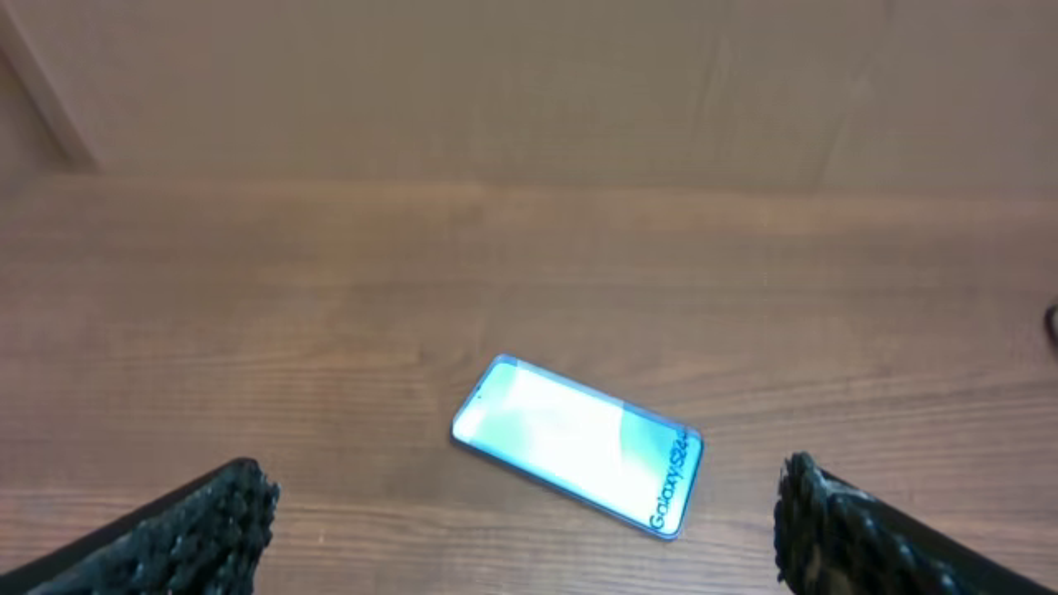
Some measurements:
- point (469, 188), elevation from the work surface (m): 0.000
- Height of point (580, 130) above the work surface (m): 0.061
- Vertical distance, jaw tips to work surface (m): 0.232
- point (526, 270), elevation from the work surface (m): 0.000
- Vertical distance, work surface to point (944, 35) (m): 0.161
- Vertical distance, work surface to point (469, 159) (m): 0.026
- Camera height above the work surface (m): 0.322
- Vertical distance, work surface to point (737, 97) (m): 0.100
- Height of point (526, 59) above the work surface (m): 0.131
